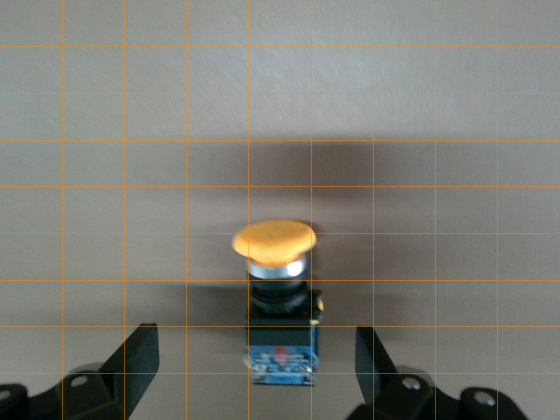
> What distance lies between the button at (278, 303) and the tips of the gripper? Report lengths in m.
0.018 m
